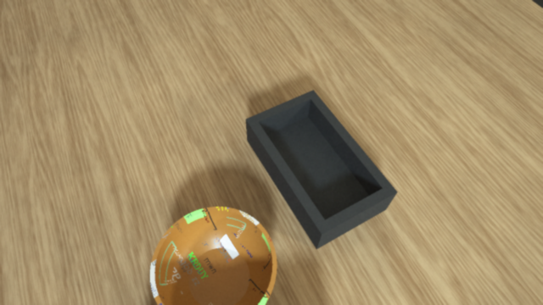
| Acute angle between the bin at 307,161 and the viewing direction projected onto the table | 31 degrees |
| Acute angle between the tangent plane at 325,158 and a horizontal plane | 0 degrees |
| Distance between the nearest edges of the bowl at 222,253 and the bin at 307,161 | 1.3 in |
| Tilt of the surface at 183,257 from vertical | 42 degrees |
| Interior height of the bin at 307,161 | 1.0 in |
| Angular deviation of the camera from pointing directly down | 33 degrees |
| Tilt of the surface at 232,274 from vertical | 90 degrees |
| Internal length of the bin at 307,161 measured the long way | 4.0 in |
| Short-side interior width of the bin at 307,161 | 2.1 in |
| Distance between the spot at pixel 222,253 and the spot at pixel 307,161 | 4.2 in |
